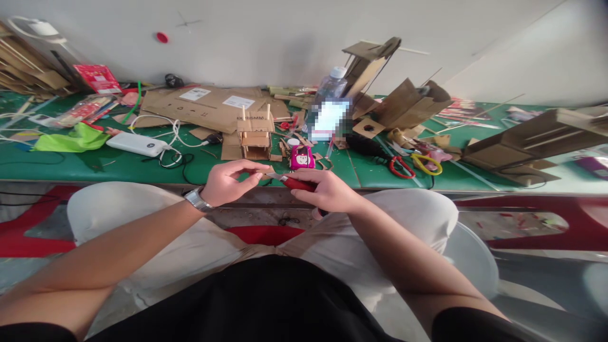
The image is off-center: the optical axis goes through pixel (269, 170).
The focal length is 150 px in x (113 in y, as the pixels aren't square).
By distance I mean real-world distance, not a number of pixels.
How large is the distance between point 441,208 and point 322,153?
1.010ft

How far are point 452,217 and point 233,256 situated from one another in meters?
0.506

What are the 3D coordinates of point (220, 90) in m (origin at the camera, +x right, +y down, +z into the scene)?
(-0.199, -0.432, 0.609)

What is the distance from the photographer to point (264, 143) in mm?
374

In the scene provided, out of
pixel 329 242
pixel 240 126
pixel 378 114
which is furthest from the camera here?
pixel 378 114

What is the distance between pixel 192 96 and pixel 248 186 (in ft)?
1.896

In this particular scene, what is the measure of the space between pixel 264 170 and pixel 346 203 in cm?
15.5

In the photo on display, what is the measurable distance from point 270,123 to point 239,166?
15.1 cm

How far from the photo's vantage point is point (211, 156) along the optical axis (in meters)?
0.441

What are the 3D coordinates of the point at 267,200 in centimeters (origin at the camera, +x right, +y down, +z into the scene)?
(-1.3, 28.5, 106.8)

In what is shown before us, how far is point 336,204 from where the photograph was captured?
0.772 feet

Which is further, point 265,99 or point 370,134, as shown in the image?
point 265,99

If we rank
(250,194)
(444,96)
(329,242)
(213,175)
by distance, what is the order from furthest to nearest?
(250,194) → (444,96) → (329,242) → (213,175)

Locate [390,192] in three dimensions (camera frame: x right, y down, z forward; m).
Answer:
(0.315, 0.075, 0.391)

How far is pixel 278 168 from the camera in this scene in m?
0.431

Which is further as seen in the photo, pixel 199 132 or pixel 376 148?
pixel 199 132

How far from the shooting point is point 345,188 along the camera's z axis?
0.804 feet

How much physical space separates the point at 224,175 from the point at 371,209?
252 mm

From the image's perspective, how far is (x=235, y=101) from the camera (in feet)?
1.854

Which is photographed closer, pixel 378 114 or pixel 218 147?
pixel 218 147

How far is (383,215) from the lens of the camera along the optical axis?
0.790 ft

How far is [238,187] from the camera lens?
256mm

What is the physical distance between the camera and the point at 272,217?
3.362 feet
